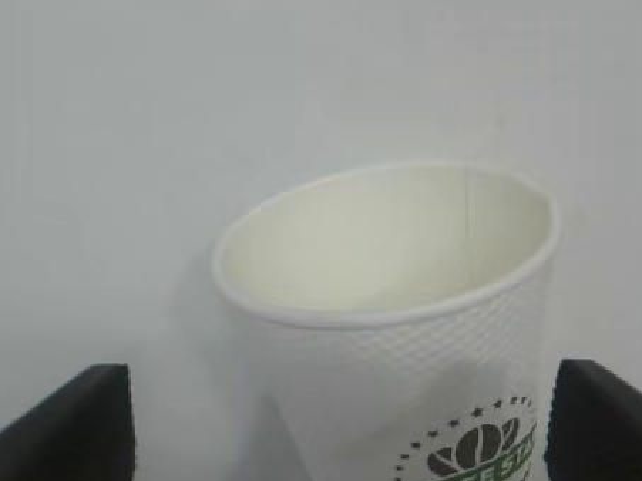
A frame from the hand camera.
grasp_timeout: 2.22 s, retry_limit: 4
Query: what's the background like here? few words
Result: Plain, pale grey-white surface
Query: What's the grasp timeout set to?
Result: The grasp timeout is set to 2.22 s.
Query: Between the spot at column 212, row 118 and the spot at column 81, row 419, how far is it? Report lengths in mm.
Result: 186
Query: Please tell me whether the spot at column 81, row 419 or the cup at column 412, row 346 is farther from the camera.
Result: cup at column 412, row 346
Query: Distance from the cup at column 412, row 346 to the spot at column 204, row 43? Report lengths in mm.
Result: 160
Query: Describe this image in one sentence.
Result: A wrist-camera view of an open, empty-looking white paper cup with a printed logo, between two dark gripper fingertips against a plain pale background.
Query: In this picture, how far from the camera is the spot at column 218, row 86? Report lengths in mm.
Result: 269
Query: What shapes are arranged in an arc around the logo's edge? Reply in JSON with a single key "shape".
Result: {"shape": "stars"}
